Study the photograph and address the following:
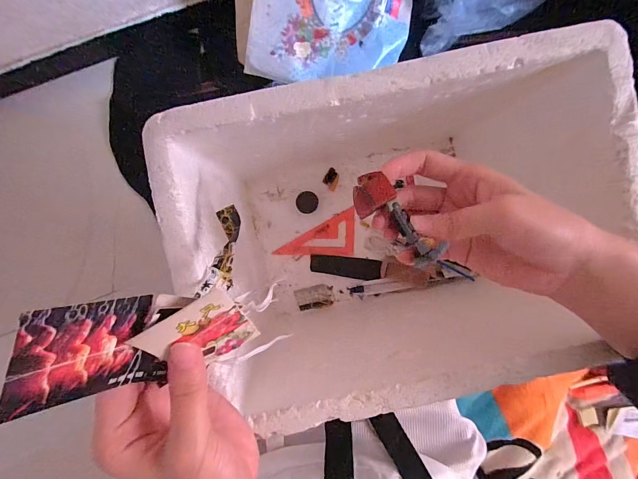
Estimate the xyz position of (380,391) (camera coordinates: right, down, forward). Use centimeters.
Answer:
(4.4, 10.9, 23.2)

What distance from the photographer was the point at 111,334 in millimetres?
138

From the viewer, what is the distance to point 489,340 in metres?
0.267

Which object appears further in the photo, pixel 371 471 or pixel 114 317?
pixel 371 471

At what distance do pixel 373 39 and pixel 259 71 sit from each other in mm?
351

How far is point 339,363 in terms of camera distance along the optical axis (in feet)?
0.932

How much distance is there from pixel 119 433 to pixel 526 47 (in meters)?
0.331

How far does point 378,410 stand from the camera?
0.230 meters

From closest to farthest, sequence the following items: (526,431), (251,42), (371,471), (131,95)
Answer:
1. (371,471)
2. (526,431)
3. (251,42)
4. (131,95)

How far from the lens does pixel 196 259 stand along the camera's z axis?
0.224 m

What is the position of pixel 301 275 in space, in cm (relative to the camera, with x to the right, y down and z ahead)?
(-2.4, 5.1, 45.4)

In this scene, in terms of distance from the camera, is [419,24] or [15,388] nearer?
[15,388]

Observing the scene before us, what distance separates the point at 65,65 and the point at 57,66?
0.98 inches

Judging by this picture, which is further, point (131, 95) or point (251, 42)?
point (131, 95)

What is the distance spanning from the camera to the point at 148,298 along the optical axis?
0.147m

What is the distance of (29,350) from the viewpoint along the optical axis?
4.45 inches

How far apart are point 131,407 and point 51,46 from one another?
1272 mm

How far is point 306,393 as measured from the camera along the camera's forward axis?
0.246m

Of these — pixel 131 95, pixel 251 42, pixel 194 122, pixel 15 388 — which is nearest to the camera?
pixel 15 388

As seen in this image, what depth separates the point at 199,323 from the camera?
0.530 ft

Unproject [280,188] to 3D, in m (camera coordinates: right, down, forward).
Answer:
(-0.052, -0.070, 0.446)

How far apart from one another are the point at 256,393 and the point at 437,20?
1140 millimetres

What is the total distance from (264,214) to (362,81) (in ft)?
0.859
